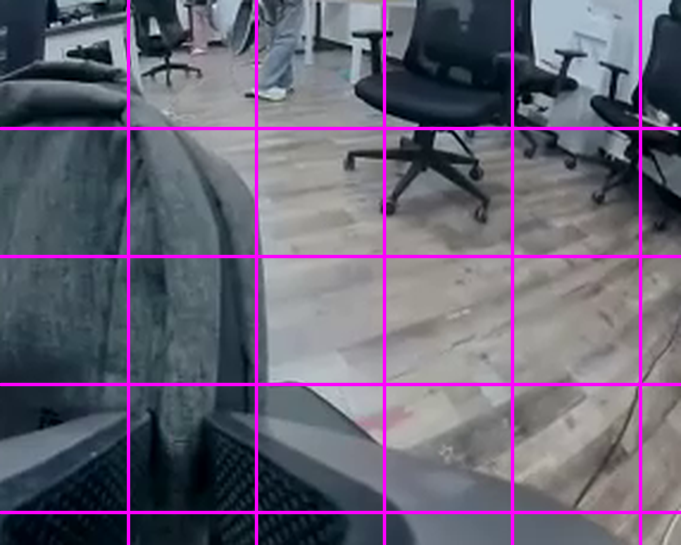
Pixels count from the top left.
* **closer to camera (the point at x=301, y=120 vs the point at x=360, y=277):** The point at x=360, y=277
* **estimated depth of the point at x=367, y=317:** 1.11 m
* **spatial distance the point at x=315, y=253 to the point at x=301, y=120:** 1.35 m
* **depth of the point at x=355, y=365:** 0.98 m
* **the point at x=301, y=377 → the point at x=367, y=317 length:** 0.29 m
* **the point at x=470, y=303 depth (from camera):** 1.21 m
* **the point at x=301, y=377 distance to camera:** 0.92 m
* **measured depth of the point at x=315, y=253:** 1.29 m
